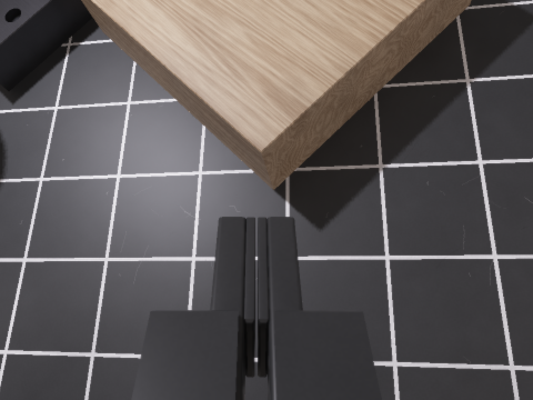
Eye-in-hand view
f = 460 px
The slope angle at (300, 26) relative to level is 0 degrees.
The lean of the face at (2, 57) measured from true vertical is 0 degrees.
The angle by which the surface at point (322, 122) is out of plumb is 0 degrees.
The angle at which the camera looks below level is 68 degrees.
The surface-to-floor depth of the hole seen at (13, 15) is 0.5 cm.
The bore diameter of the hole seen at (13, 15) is 1.1 cm.
